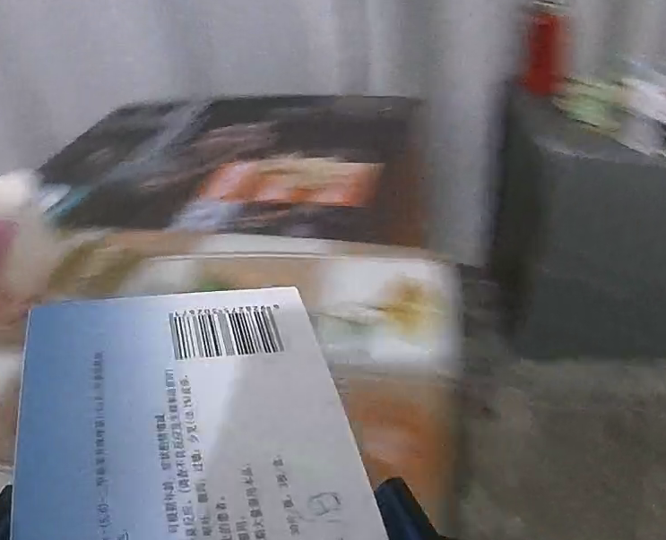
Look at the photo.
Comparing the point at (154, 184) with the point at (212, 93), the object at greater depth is the point at (212, 93).
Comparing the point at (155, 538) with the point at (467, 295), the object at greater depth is the point at (467, 295).
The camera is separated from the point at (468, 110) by 94.1 cm.
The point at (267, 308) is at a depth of 13.3 cm.
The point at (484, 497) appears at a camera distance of 74.6 cm.
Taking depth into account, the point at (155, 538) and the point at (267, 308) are 6.4 cm apart.
